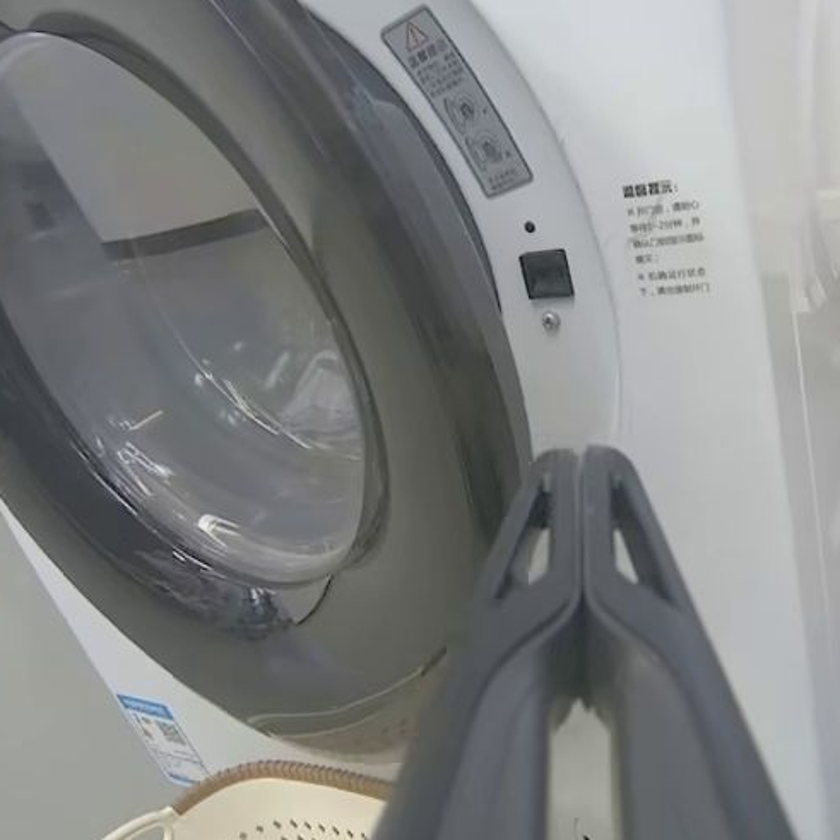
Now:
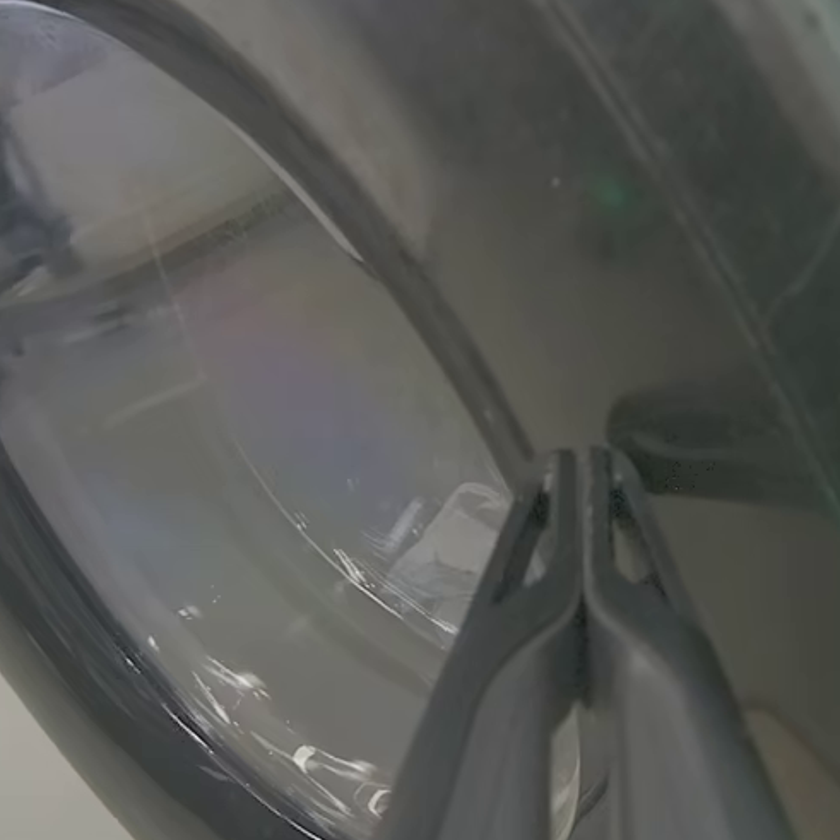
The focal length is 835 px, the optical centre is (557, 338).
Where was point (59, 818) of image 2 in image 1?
out of view
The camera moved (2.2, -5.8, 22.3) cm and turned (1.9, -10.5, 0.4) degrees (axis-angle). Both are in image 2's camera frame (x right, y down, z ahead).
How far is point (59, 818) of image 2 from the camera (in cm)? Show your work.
Match in image 1: out of view, so can't triangulate
Depth ≈ 76.3 cm
